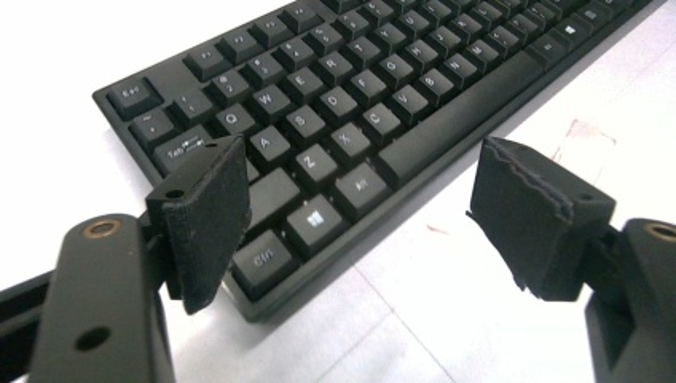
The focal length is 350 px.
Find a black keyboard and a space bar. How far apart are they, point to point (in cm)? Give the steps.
Black keyboard: at (362, 88), depth ≈ 16.2 cm
Space bar: at (431, 139), depth ≈ 15.3 cm
Difference in the image plane ≈ 3.9 cm
Depth difference = 16.2 - 15.3 = 0.9 cm
Distance = sqrt(difference in the image plane^2 + depth difference^2) = sqrt(3.9^2 + 0.9^2) = 4.0 cm
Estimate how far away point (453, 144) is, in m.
0.157
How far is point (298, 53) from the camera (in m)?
0.169
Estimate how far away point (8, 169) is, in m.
0.151
